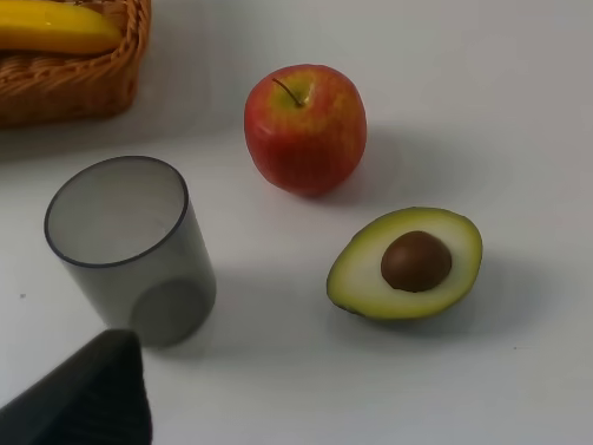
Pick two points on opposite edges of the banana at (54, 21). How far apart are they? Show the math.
True span ≈ 3.8 cm
Edge pixels: (53, 52), (55, 3)
Span in pixels = √((55 - 53)² + (52 - 3)²) = 49 px
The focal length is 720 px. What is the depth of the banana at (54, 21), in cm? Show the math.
Distance from the camera = focal length · true span / span in pixels = 720 · 3.8 / 49 = 55.8 cm
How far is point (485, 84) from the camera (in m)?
0.559
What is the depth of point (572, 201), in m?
0.480
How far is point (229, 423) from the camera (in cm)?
38.8
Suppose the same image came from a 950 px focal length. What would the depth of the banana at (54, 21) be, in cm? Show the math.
Distance from the camera = focal length · true span / span in pixels = 950 · 3.8 / 49 = 73.7 cm
